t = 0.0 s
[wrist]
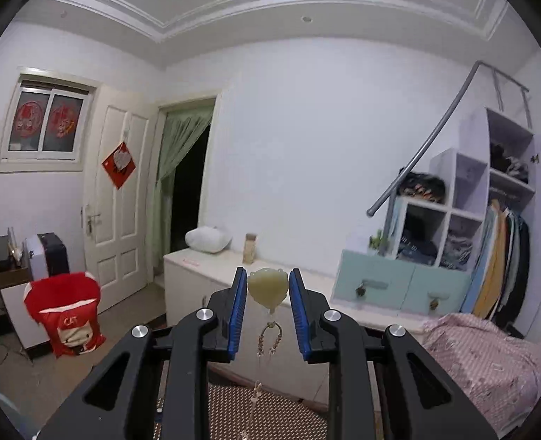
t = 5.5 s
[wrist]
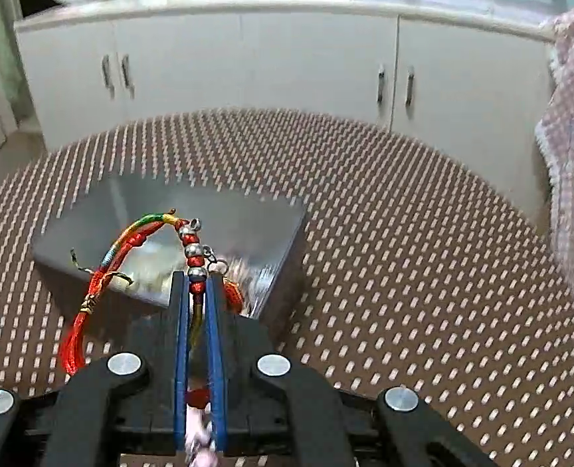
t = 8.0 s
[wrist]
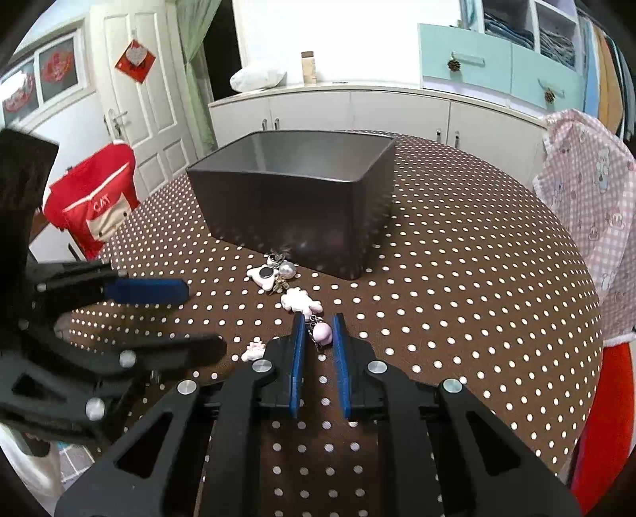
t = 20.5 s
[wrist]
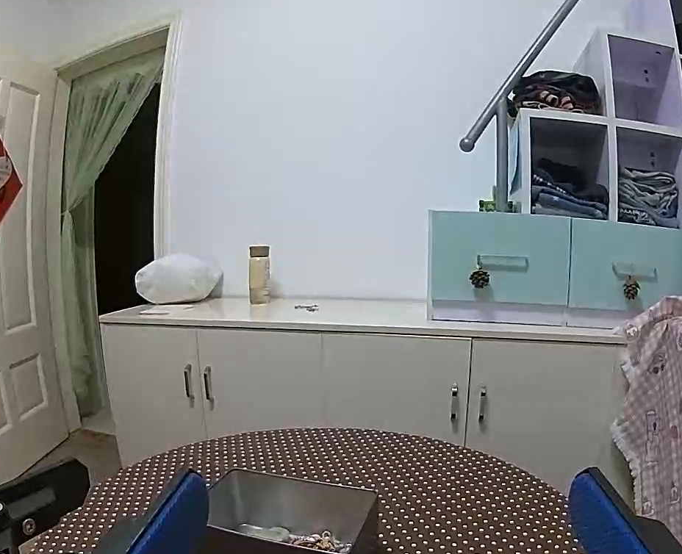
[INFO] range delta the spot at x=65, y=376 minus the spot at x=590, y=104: 1.04 m
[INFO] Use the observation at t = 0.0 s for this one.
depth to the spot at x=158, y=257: 2.30 m
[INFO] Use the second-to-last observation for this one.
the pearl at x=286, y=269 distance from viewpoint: 0.16 m
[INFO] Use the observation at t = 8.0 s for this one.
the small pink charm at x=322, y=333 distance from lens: 0.12 m
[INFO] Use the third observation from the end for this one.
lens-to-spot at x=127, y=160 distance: 0.40 m
